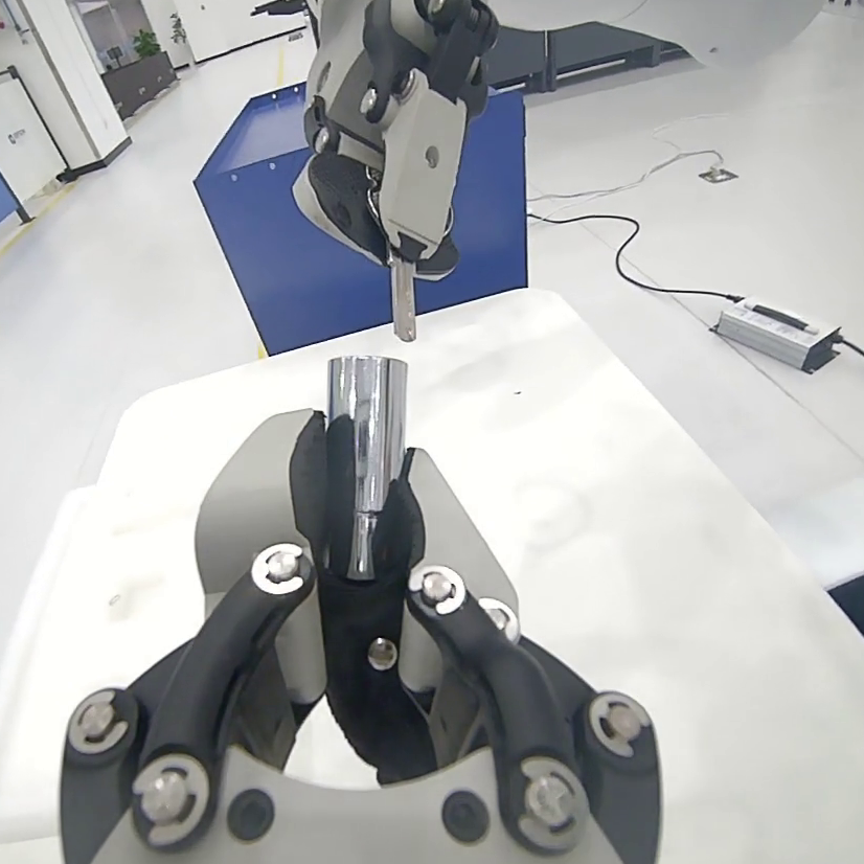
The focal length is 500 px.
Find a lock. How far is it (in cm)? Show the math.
Location: (364, 468)
Endpoints: (367, 356), (367, 577)
Size in the image = 577 − 356 = 221 px
Physical size ≈ 5.2 cm
Distance = focal length × physical size / size in the image = 500 × 5.2 / 221 = 11.8 cm
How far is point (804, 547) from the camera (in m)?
0.595
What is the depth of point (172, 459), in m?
0.576
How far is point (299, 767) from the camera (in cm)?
31.8
